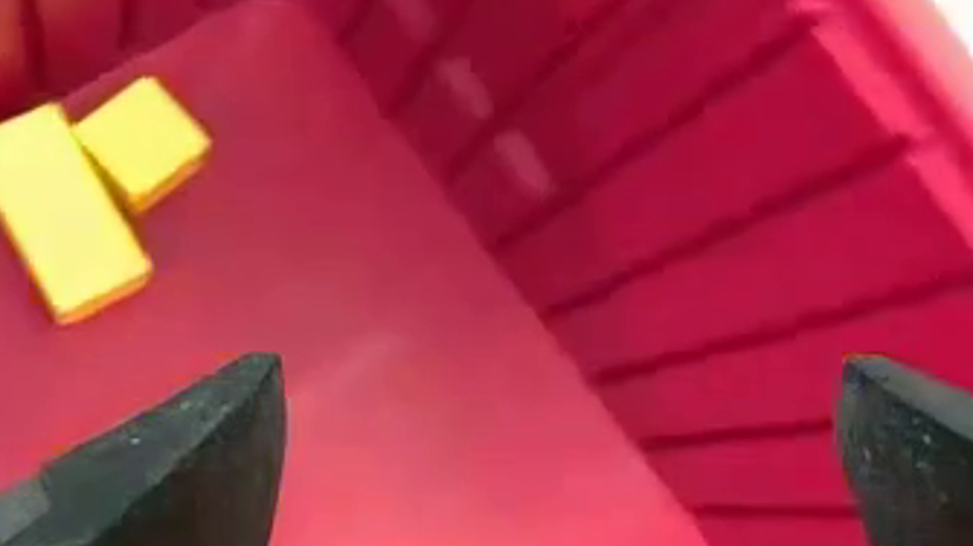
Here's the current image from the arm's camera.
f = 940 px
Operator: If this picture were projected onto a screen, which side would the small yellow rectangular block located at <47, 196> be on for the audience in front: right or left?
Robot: left
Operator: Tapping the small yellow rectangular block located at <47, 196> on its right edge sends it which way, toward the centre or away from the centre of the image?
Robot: away from the centre
